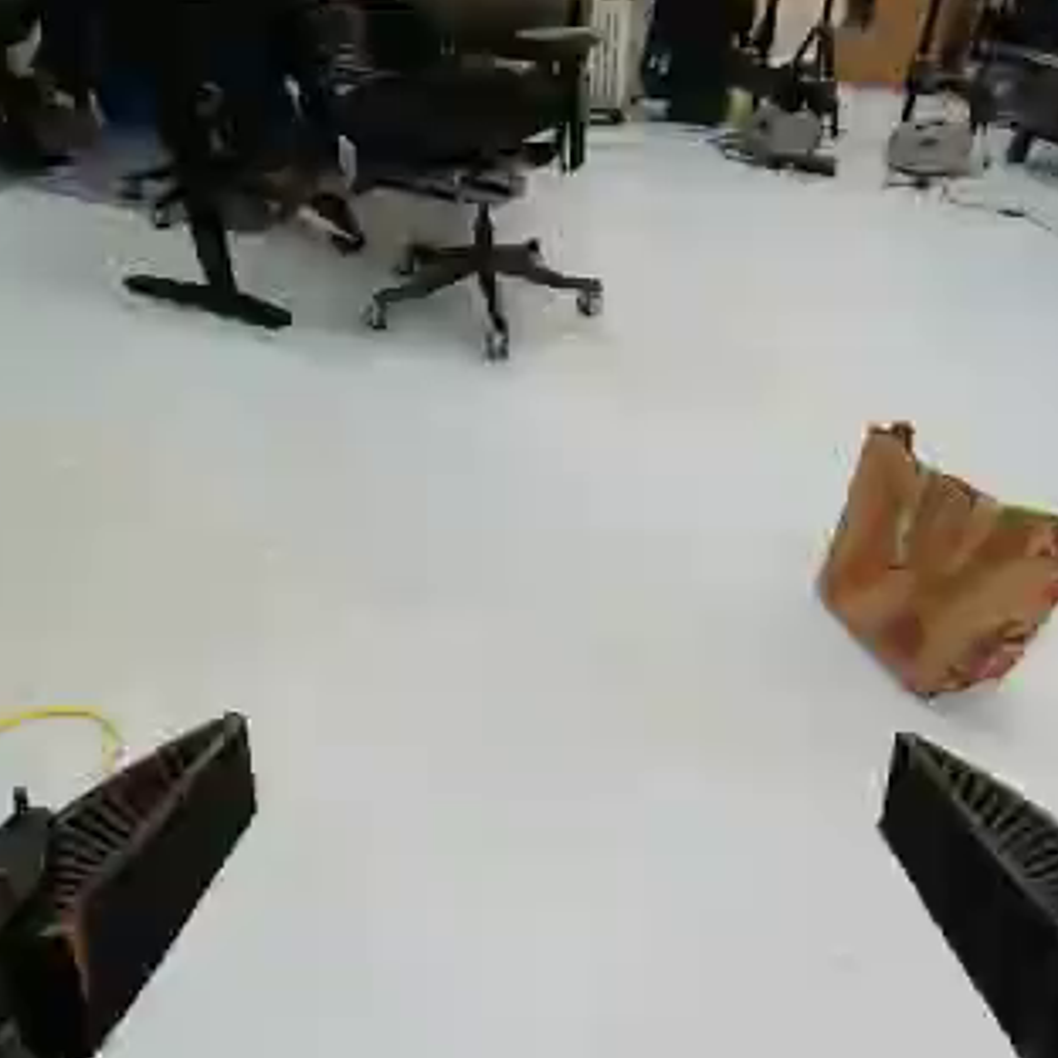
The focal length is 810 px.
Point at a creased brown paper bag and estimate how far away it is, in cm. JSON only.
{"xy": [944, 578], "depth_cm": 124.4}
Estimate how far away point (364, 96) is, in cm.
196.1
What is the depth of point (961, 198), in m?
3.333
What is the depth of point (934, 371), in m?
2.161
